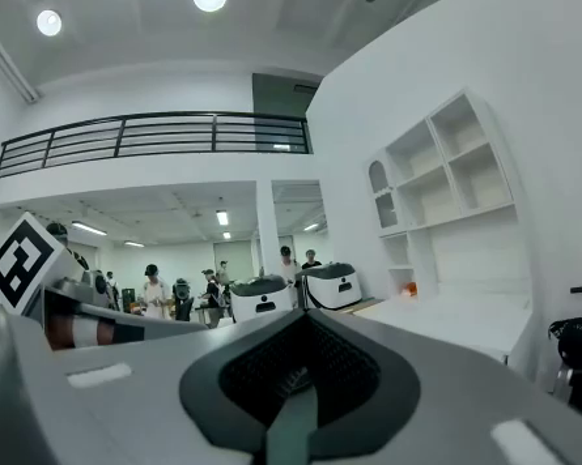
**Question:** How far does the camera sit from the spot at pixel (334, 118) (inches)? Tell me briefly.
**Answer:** From the lens, the spot at pixel (334, 118) is about 88.8in away.

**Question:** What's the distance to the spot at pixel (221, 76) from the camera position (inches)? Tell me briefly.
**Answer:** Seen from the camera, the spot at pixel (221, 76) lies at a depth of 120.8in.

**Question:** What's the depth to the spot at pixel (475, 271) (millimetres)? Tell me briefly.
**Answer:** The z-distance from the camera to the spot at pixel (475, 271) is 933mm.

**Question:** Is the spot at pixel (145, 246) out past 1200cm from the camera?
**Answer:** nope

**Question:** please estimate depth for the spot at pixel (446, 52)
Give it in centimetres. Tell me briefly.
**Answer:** The depth of the spot at pixel (446, 52) is 77.3cm.

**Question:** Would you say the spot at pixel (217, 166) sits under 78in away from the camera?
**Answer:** nope

